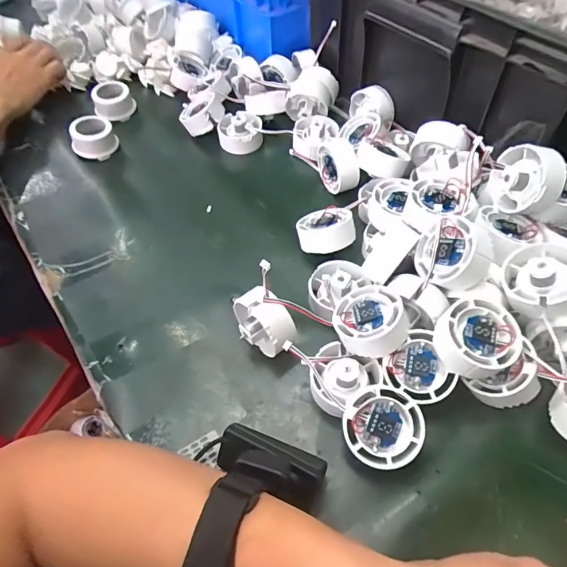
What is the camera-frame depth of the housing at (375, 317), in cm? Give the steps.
Edges: (332, 323), (409, 323)
Real span parallel to the image plane ≈ 6.1 cm
Span in pixels = 409 - 332 = 77 px
Focal length ≈ 430 px
Depth = focal length · real span / span in pixels = 430 · 6.1 / 77 = 34.1 cm
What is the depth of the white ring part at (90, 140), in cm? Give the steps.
Edges: (70, 137), (118, 138)
Real span parallel to the image plane ≈ 6.1 cm
Span in pixels = √((118 - 70)² + (138 - 137)²) = 48 px
Depth = focal length · real span / span in pixels = 430 · 6.1 / 48 = 54.6 cm
